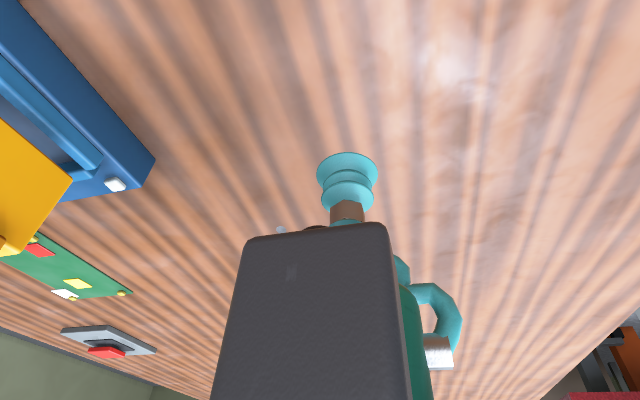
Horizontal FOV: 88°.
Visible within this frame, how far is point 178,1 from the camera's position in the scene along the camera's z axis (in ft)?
0.52

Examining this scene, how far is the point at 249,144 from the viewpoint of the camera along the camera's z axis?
0.22 meters

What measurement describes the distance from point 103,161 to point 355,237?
7.72 inches

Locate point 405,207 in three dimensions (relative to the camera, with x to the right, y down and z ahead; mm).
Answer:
(69, 6, 266)

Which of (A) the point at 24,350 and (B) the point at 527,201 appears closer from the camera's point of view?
(B) the point at 527,201

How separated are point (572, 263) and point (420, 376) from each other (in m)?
0.33

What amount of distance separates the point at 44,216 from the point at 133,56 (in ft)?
0.30

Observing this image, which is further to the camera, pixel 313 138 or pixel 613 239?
pixel 613 239

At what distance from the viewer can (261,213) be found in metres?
0.28

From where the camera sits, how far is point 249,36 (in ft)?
0.55

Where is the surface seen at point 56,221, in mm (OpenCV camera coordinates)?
(-239, 19, 300)

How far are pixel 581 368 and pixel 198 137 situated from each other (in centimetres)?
308.0

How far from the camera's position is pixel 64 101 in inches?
6.84

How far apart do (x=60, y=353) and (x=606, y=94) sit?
489.2 cm

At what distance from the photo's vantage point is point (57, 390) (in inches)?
139.58

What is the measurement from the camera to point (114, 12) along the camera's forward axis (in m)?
0.16

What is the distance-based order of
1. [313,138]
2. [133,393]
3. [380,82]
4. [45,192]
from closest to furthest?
1. [45,192]
2. [380,82]
3. [313,138]
4. [133,393]

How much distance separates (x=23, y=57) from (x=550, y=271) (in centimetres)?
43.5

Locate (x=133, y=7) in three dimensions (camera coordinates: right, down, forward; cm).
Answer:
(-9.0, -9.3, 16.0)

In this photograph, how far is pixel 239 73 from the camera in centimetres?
18.4

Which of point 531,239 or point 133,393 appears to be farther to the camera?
point 133,393

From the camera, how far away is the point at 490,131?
20.7cm

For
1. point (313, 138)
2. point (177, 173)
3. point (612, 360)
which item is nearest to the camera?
point (313, 138)
